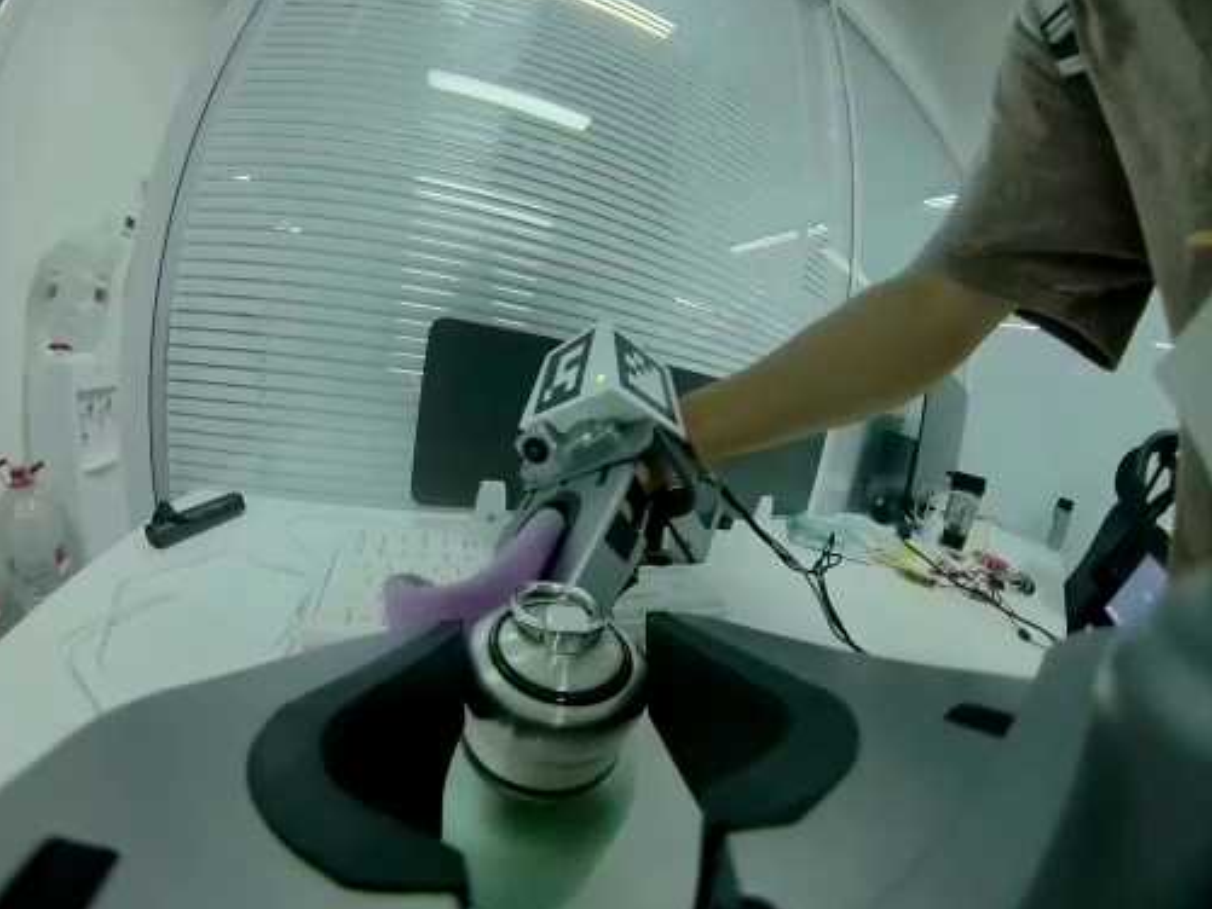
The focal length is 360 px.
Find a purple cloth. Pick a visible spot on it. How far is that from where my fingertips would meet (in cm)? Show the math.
Where the fingertips would meet: at (580, 613), depth ≈ 11.0 cm
Purple cloth: at (419, 605), depth ≈ 13.2 cm
Ahead = object depth - fingertip depth = 13.2 - 11.0 = 2.2 cm
Right of the fingertips ≈ -6.2 cm
Down from the fingertips ≈ 1.0 cm
Total distance = √(ahead² + right² + down²) = √(2.2² + (-6.2)² + 1.0²) = 6.7 cm
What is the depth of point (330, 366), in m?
0.418
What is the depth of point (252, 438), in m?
0.399
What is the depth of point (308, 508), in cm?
41.4
